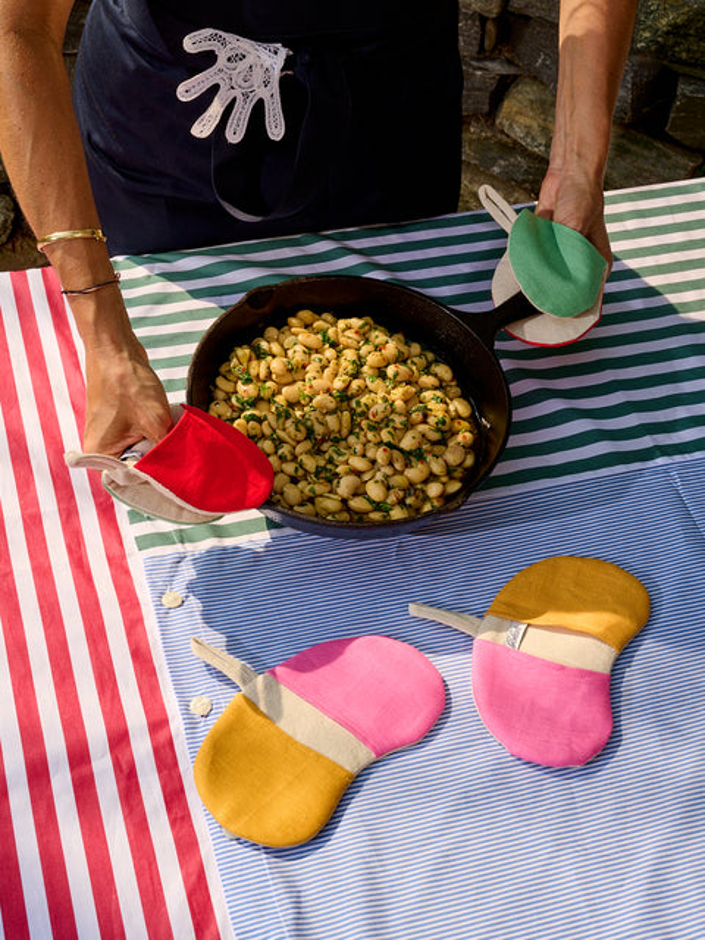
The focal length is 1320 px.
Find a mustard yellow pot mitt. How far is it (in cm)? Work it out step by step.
Pixel: (309, 733)
Edge pixels: (203, 801), (423, 657)
Span in the image = √((423 − 203)² + (801 − 657)²) = 263 px
Physical span ≈ 21.0 cm
Distance from the camera = focal length × physical span ÷ span in the image = 1320 × 21.0 ÷ 263 = 105.4 cm
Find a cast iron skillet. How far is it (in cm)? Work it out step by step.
Pixel: (392, 316)
Edge pixels: (207, 331), (510, 398)
Span in the image = √((510 − 207)² + (398 − 331)²) = 310 px
Physical span ≈ 28.4 cm
Distance from the camera = focal length × physical span ÷ span in the image = 1320 × 28.4 ÷ 310 = 120.9 cm
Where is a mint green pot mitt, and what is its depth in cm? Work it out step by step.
Pixel: (547, 275)
Edge pixels: (491, 187), (580, 335)
Span in the image = √((580 − 491)² + (335 − 187)²) = 173 px
Physical span ≈ 16.0 cm
Distance from the camera = focal length × physical span ÷ span in the image = 1320 × 16.0 ÷ 173 = 122.1 cm
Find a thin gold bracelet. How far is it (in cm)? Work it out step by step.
Pixel: (69, 237)
Edge pixels: (37, 241), (102, 232)
Span in the image = √((102 − 37)² + (241 − 232)²) = 66 px
Physical span ≈ 5.5 cm
Distance from the camera = focal length × physical span ÷ span in the image = 1320 × 5.5 ÷ 66 = 110.0 cm
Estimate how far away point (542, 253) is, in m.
1.22
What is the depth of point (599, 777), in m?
1.07
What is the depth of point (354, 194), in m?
1.38
